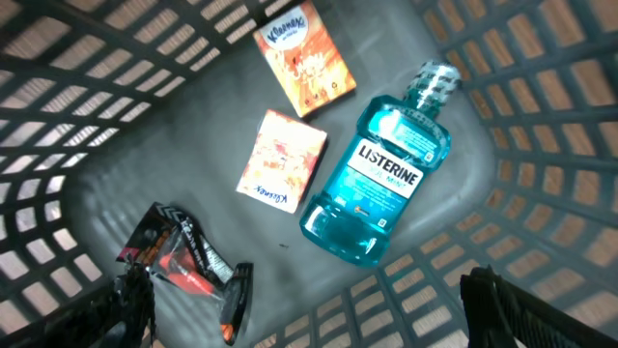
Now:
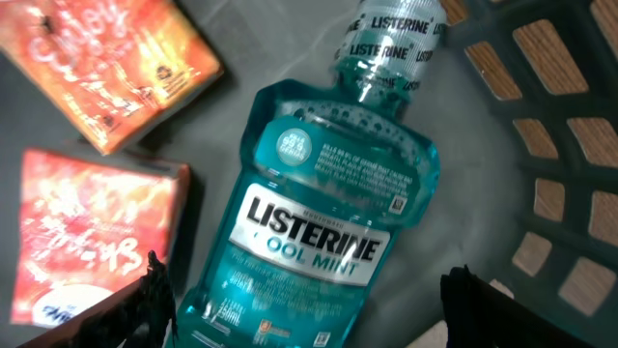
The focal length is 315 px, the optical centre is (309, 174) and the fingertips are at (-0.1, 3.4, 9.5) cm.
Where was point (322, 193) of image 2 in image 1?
[396, 145]
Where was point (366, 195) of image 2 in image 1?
[415, 149]
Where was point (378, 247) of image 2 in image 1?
[416, 178]
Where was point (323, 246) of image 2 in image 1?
[392, 171]
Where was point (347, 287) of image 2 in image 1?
[399, 196]
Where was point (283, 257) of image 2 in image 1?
[372, 174]
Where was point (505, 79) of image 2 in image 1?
[486, 108]
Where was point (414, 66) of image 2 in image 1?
[443, 96]
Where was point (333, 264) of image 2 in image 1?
[395, 182]
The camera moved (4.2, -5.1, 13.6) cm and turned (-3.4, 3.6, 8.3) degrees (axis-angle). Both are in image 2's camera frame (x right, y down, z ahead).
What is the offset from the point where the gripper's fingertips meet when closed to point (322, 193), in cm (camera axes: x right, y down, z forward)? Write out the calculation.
In image 1: (396, 145)
Lens distortion: small
Corrected for the turn = (396, 145) rotated by (3.4, -3.6, -8.3) degrees = (369, 116)
Disparity in y = 116 - 193 = -77 px
Pixels from centre = 116 - 174 = -58 px
Depth = (focal length * move down - pixels from centre * move ahead) / disparity = (315 * (-5.1) - (-58) * 13.6) / (-77) = (-1606.5 - (-788.8)) / (-77) = -817.7 / (-77) = 10.6 cm
Right of the camera = (x - centre x) * depth / focal length = (322 - 309) * 10.6 / 315 = 0.4 cm
Down from the camera = (y - centre y) * depth / focal length = (193 - 174) * 10.6 / 315 = 0.6 cm
From the fingertips = (right, down, depth) - fingertips = (0.4, 0.6, 10.6) - (-0.1, 3.4, 9.5) = (0.5, -2.8, 1.1) cm
If I closed now, would that point be between the fingertips? no
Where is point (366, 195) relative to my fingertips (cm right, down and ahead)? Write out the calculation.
In image 1: (415, 149)
Lens distortion: small
Corrected for the turn = (415, 149) rotated by (3.4, -3.6, -8.3) degrees = (388, 117)
Disparity in y = 117 - 195 = -78 px
Pixels from centre = 117 - 174 = -57 px
Depth = (focal length * move down - pixels from centre * move ahead) / disparity = (315 * (-5.1) - (-57) * 13.6) / (-78) = (-1606.5 - (-775.2)) / (-78) = -831.3 / (-78) = 10.7 cm
Right of the camera = (x - centre x) * depth / focal length = (366 - 309) * 10.7 / 315 = 1.9 cm
Down from the camera = (y - centre y) * depth / focal length = (195 - 174) * 10.7 / 315 = 0.7 cm
From the fingertips = (right, down, depth) - fingertips = (1.9, 0.7, 10.7) - (-0.1, 3.4, 9.5) = (2.0, -2.7, 1.2) cm
If I closed now, would that point be between the fingertips? no
